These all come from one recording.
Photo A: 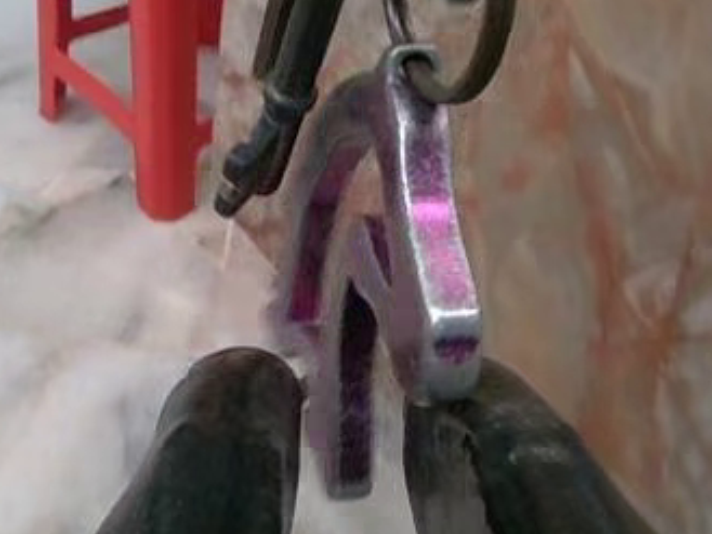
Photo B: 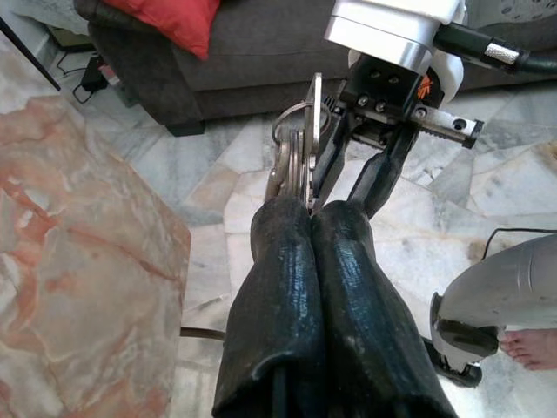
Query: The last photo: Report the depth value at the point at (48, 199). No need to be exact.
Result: The depth is 44 centimeters.
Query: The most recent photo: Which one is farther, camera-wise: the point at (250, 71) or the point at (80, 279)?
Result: The point at (250, 71) is the more distant one.
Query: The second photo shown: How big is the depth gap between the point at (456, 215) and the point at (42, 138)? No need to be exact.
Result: The gap is 56 centimeters.
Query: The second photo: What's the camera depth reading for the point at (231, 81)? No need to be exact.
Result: Looks like 105 centimeters.
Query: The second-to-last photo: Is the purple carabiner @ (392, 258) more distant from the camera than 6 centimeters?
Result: yes
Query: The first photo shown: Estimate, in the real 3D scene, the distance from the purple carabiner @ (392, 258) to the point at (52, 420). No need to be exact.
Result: They're about 95 centimeters apart.
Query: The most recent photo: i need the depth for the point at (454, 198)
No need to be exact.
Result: Close to 103 centimeters.
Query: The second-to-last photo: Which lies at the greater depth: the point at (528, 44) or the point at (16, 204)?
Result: The point at (16, 204) is the more distant one.
